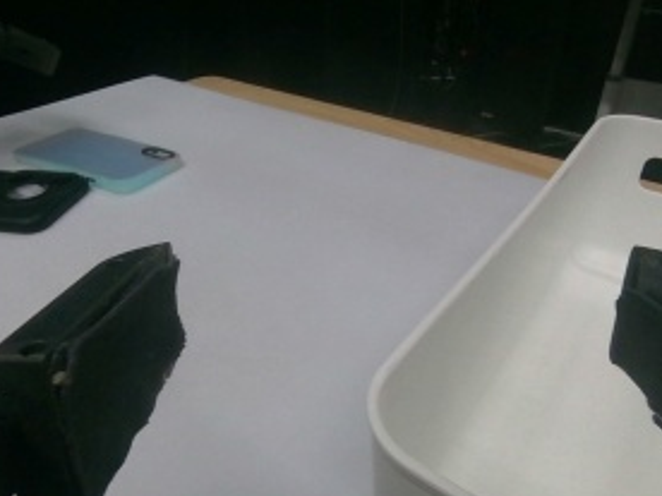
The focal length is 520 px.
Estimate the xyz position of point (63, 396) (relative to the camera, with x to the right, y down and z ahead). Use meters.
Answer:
(-0.032, 0.018, 0.063)

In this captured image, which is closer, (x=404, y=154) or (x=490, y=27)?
(x=404, y=154)

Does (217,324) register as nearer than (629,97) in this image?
Yes

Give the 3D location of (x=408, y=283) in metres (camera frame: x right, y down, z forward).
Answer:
(0.048, 0.022, 0.322)

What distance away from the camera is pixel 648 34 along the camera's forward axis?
5.248 ft

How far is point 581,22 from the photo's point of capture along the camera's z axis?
5.723ft

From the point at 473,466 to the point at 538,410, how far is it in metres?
0.046

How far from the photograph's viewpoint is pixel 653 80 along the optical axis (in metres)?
1.671

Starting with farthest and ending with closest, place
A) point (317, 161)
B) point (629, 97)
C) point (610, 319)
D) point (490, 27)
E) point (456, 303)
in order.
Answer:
point (490, 27) > point (629, 97) > point (317, 161) > point (610, 319) > point (456, 303)

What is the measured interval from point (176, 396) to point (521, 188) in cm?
31.8

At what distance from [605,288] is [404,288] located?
123 mm

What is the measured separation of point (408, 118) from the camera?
1710 mm

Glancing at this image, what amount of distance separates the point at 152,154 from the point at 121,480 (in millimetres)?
312

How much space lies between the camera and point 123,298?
7.7 cm

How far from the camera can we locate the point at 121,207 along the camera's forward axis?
0.403 m

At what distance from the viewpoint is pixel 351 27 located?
1.496m

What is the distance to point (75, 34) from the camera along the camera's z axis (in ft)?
3.923

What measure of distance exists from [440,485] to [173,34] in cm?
155.7

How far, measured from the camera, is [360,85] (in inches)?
62.74

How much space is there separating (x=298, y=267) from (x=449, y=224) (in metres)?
0.121

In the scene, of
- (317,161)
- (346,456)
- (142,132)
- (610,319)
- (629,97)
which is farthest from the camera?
(629,97)

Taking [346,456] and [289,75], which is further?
[289,75]

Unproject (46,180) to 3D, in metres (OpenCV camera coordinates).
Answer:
(-0.229, -0.054, 0.423)
